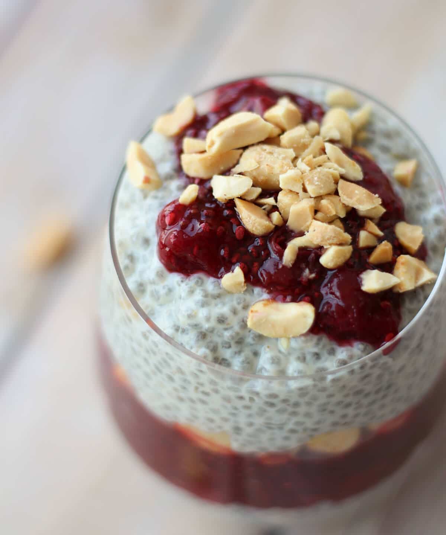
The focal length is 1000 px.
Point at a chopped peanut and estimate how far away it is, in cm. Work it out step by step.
Position in the image: (281, 318)
Endpoints: (247, 318), (314, 318)
Size in the image = 314 - 247 = 67 px
True size ~ 1.4 cm
Depth = focal length * true size / size in the image = 1000 * 1.4 / 67 = 20.9 cm
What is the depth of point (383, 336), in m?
0.216
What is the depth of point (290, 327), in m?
0.210
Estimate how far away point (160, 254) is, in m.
0.220
